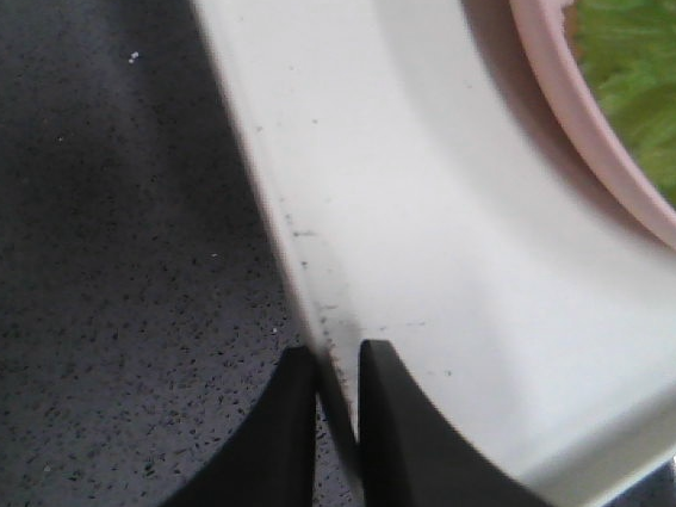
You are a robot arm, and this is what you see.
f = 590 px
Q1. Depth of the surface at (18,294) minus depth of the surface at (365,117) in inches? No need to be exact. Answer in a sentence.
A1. With the surface at (365,117) set to zero depth, the surface at (18,294) sits at 4 inches.

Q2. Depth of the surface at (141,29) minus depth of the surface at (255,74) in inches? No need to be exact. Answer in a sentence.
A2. With the surface at (255,74) set to zero depth, the surface at (141,29) sits at 6 inches.

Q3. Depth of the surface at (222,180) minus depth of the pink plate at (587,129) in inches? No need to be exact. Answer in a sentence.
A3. With the pink plate at (587,129) set to zero depth, the surface at (222,180) sits at 5 inches.

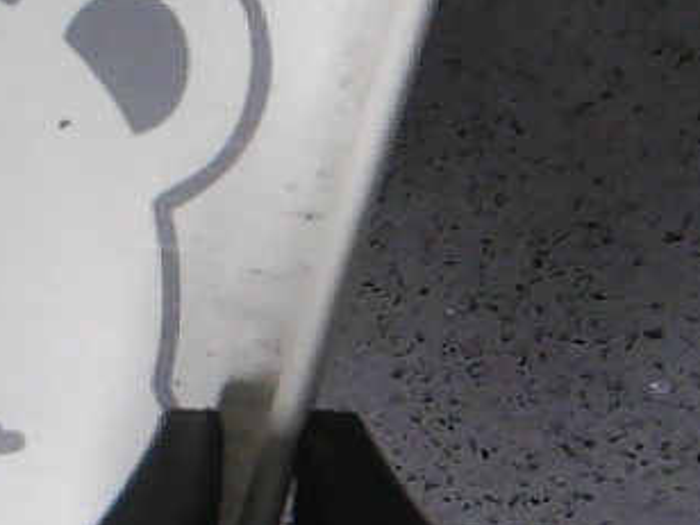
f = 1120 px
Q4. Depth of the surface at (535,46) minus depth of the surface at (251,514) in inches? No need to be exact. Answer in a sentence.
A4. With the surface at (251,514) set to zero depth, the surface at (535,46) sits at 6 inches.

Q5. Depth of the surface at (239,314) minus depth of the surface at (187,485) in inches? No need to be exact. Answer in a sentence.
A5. With the surface at (187,485) set to zero depth, the surface at (239,314) sits at 1 inch.

